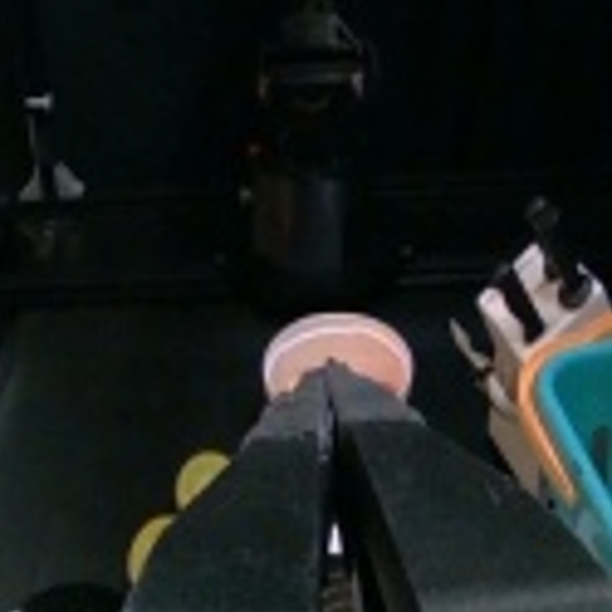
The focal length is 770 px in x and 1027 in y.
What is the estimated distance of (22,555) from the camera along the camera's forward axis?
52.8 centimetres

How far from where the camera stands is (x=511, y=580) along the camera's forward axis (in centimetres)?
7.8

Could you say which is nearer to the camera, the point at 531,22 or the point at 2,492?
the point at 2,492

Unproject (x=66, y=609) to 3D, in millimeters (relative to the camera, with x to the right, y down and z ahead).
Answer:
(-149, 141, 472)

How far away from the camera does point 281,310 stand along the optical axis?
2.341 ft

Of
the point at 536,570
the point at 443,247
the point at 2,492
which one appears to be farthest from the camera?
the point at 443,247

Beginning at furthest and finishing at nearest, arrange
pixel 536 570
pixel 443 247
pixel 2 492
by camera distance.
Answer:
pixel 443 247
pixel 2 492
pixel 536 570

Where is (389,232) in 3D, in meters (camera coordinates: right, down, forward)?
(0.086, -0.057, 0.801)

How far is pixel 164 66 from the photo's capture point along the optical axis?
83.6 cm

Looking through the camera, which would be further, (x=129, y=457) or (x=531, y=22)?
(x=531, y=22)

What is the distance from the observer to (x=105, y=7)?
81.0cm

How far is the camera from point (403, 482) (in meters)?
0.098

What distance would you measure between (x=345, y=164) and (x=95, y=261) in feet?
0.907

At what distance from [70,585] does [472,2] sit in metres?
0.615

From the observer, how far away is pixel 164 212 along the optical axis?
85.9cm

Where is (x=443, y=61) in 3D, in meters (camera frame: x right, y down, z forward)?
(0.152, -0.204, 0.858)

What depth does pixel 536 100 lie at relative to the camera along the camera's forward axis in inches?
34.59

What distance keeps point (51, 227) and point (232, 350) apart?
10.59 inches

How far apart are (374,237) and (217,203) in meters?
0.190

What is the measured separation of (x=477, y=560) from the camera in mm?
81

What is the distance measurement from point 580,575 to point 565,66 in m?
0.865

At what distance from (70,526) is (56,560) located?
0.091 feet
